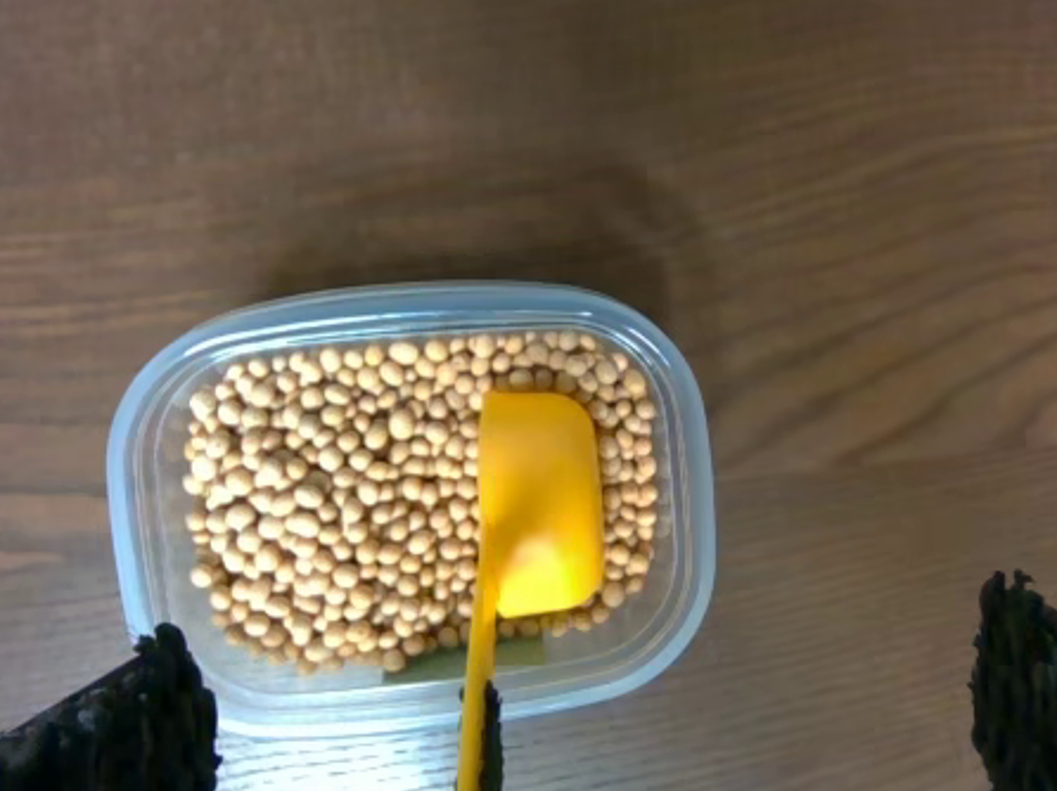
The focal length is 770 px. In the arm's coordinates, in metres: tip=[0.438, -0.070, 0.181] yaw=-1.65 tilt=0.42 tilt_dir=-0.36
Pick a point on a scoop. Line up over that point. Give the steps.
Scoop: at (536, 444)
Spot straight below the gripper: (512, 525)
Error right in the picture ≈ 0.006 m
Error up in the picture ≈ 0.022 m
Picture right, in the arm's axes = (cos(yaw), sin(yaw)) = (cos(-1.65), sin(-1.65)) = (-0.079, -0.997)
Picture up, in the arm's axes = (-sin(yaw), cos(yaw)) = (0.997, -0.079)
Move = error right × picture right + error up × picture up = 0.006 × (-0.079, -0.997) + 0.022 × (0.997, -0.079) = (0.021, -0.008) m
Goal = tip + move = (0.438, -0.070) + (0.021, -0.008) = (0.459, -0.078) m
Length of the move = √(0.021² + (-0.008)²) = 0.022 m
Lined up to begin with (within 0.02 m)? 0.022 ≥ 0.02, so no
